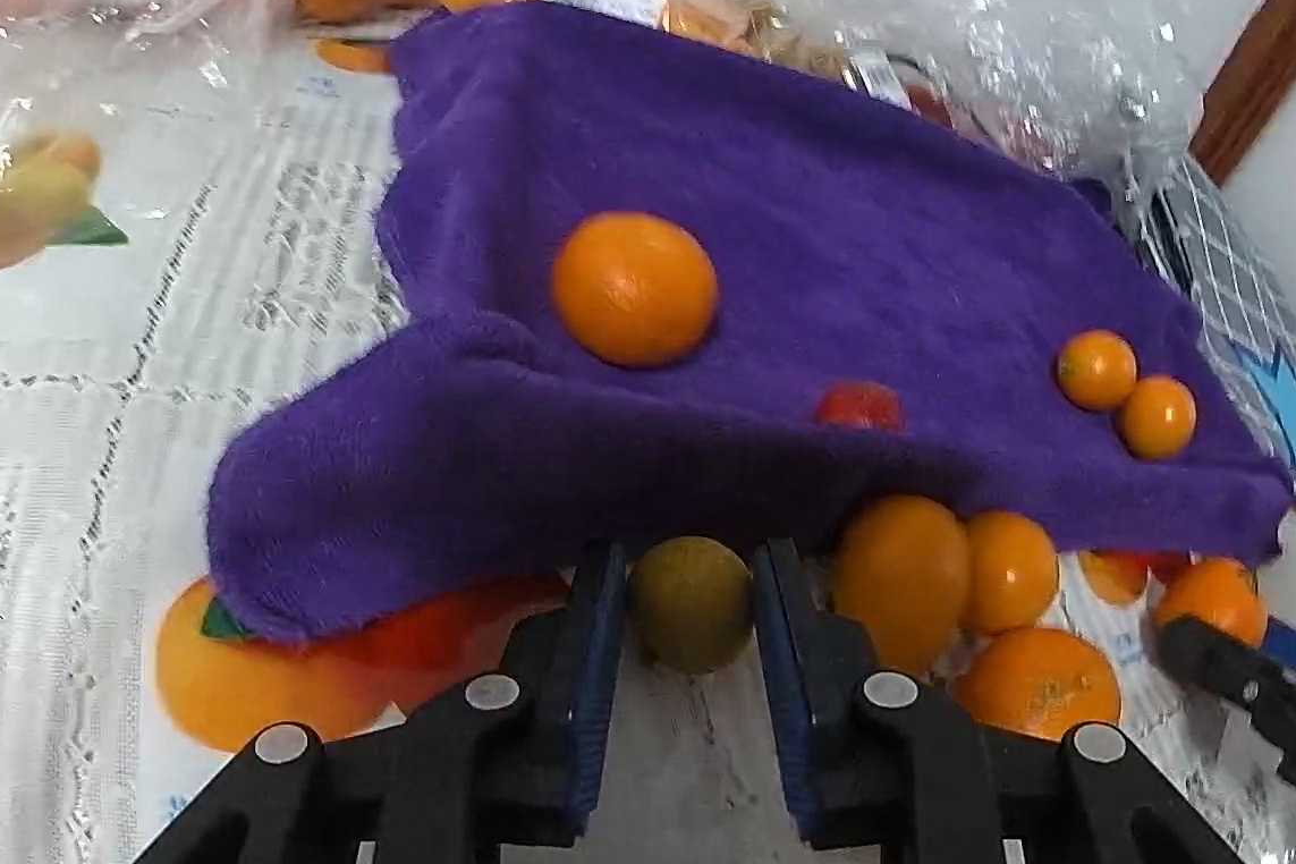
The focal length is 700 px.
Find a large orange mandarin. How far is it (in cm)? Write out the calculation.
Position in the image: (632, 282)
Endpoints: (554, 260), (713, 320)
Apparent size = sqrt((713 - 554)^2 + (320 - 260)^2) = 170 px
Real size ≈ 4.1 cm
Distance from the camera = focal length * real size / apparent size = 700 * 4.1 / 170 = 16.9 cm
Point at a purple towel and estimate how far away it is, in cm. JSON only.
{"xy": [878, 246], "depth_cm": 27.3}
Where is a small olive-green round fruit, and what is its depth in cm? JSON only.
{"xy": [688, 584], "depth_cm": 11.7}
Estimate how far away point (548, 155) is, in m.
0.217
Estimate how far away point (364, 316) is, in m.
0.161
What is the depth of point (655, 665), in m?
0.131
